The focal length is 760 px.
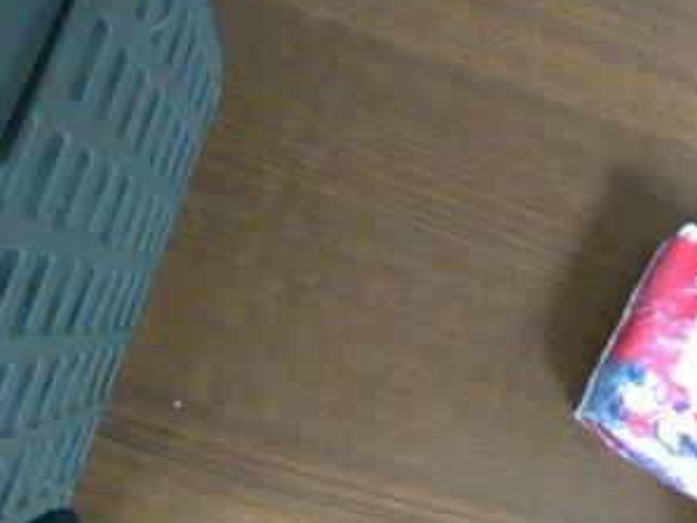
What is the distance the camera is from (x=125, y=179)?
323mm

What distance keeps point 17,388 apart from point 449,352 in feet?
0.76

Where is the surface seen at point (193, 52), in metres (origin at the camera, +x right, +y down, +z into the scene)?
(-0.068, -0.095, 0.365)

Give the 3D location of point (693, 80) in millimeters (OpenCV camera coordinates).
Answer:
(211, -111, 442)

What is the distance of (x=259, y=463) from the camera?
43.5 cm

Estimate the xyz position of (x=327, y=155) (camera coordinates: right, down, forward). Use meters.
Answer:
(-0.010, -0.061, 0.454)

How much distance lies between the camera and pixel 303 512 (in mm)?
431

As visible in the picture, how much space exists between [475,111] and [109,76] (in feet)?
0.80

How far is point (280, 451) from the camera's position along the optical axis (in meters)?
0.43

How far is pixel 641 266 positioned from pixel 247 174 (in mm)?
237

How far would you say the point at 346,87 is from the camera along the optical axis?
45.7 centimetres

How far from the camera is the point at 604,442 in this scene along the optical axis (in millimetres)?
421

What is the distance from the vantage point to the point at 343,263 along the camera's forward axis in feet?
1.46

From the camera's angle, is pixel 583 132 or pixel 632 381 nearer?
pixel 632 381

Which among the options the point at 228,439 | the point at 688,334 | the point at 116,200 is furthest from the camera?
the point at 228,439

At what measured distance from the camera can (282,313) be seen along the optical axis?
444 millimetres

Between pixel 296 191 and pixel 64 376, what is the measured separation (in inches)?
6.74

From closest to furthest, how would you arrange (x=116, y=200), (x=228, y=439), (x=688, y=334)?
(x=116, y=200) < (x=688, y=334) < (x=228, y=439)

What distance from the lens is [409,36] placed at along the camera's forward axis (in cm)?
45.8

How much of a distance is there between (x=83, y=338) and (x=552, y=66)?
0.30m

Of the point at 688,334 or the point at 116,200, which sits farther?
the point at 688,334

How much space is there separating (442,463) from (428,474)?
10 millimetres

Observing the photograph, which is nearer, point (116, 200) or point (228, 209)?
point (116, 200)
